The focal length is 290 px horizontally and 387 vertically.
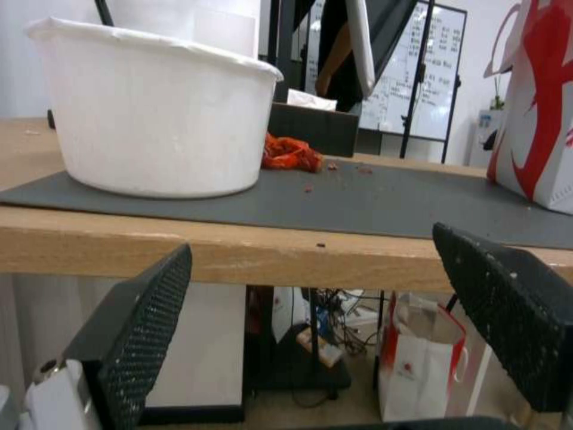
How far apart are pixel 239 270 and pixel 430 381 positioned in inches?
43.50

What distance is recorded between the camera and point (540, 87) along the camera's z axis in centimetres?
44.9

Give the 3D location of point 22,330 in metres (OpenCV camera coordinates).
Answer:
(-0.782, 0.252, 0.858)

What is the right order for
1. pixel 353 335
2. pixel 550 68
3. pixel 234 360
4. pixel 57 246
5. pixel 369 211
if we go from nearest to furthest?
pixel 57 246
pixel 369 211
pixel 550 68
pixel 234 360
pixel 353 335

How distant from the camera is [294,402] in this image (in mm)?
1144

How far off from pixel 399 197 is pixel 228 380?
2.839 ft

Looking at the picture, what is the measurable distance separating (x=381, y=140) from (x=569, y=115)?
2545 mm

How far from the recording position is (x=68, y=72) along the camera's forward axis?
8.28 inches

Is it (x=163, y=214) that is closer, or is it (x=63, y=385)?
(x=63, y=385)

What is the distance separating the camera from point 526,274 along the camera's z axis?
82mm

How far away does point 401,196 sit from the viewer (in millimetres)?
367

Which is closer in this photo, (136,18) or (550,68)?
(550,68)

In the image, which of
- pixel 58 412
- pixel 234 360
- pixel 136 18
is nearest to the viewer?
pixel 58 412

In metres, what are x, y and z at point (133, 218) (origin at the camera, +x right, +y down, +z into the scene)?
(-0.106, 0.000, 0.202)

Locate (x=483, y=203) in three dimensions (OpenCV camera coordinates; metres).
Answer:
(0.268, -0.015, 0.388)

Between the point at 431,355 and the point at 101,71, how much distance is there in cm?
114.6

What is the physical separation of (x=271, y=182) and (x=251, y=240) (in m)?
0.15

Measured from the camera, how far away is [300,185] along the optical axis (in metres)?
0.35

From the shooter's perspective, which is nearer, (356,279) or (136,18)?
(356,279)

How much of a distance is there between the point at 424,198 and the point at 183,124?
302 millimetres

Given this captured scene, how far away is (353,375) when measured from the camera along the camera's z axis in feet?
4.23

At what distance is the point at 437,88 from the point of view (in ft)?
8.68

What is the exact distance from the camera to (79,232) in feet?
0.57
